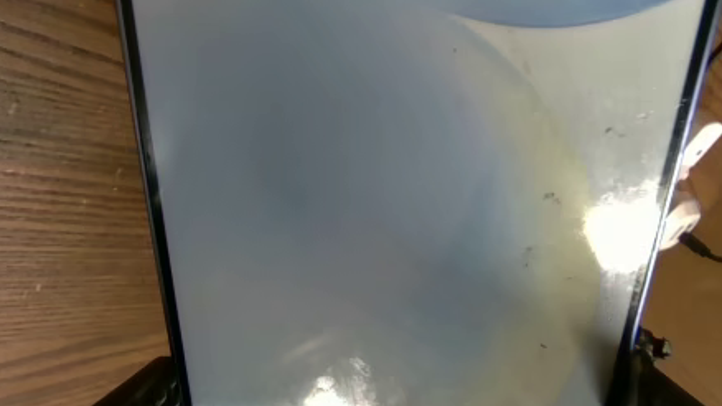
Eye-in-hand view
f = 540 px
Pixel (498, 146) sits 7.3 cm from the camera.
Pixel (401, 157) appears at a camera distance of 7.5 cm.
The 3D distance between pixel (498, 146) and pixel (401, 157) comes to 1.3 cm.
